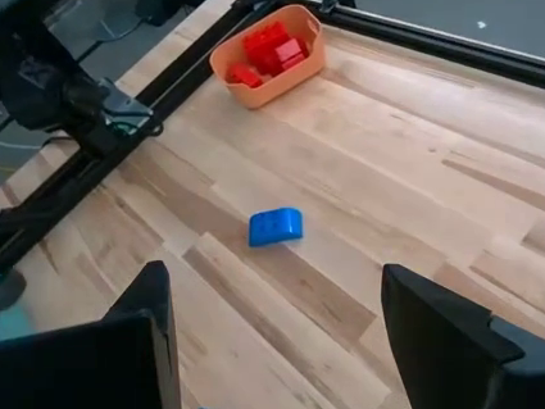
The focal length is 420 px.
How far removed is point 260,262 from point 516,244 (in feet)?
0.849

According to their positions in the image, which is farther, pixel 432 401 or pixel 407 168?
pixel 407 168

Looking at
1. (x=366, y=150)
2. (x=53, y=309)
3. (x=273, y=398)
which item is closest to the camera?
(x=273, y=398)

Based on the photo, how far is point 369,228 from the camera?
44.3cm

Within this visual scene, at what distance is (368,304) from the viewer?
15.79 inches

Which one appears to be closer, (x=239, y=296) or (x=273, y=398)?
(x=273, y=398)

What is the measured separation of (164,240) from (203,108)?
22.7 cm

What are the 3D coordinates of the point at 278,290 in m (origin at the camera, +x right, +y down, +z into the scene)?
(0.007, 0.092, 0.442)

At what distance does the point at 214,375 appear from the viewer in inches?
16.46

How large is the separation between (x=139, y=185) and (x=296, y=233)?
0.272 meters

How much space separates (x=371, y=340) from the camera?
1.254 ft

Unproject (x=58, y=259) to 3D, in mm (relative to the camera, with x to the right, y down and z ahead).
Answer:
(-298, 77, 585)

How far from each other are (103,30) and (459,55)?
2.819 metres

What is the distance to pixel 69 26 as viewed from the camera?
2928 millimetres

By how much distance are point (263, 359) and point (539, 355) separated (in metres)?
0.375

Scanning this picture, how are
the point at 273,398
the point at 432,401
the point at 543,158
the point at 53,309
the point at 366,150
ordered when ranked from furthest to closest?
the point at 53,309
the point at 366,150
the point at 543,158
the point at 273,398
the point at 432,401

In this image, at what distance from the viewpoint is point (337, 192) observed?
48.1 centimetres

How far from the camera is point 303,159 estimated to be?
52.6 centimetres

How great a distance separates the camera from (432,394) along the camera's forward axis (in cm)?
7.8

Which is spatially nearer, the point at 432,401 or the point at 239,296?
the point at 432,401

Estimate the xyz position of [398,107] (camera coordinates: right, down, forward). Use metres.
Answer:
(0.158, -0.122, 0.516)

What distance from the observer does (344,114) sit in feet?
1.777

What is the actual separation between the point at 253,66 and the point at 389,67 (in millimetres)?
197
